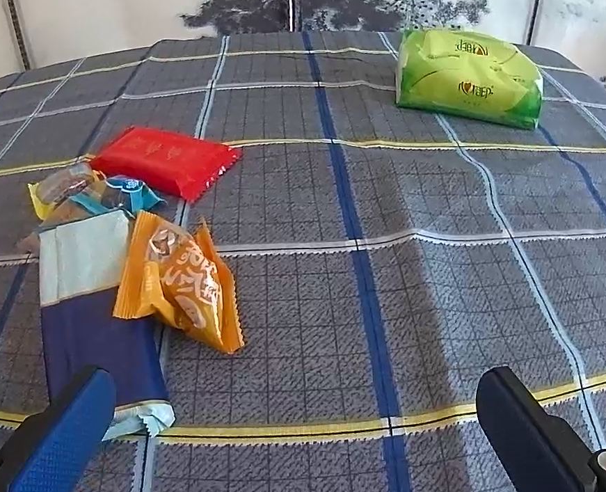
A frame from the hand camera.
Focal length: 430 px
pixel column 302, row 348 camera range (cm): 19.8
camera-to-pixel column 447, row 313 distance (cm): 20.8
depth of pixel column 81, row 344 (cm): 17.2
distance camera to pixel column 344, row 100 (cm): 37.5
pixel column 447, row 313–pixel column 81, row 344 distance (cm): 17.8
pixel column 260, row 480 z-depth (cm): 15.3
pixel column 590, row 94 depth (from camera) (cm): 43.2
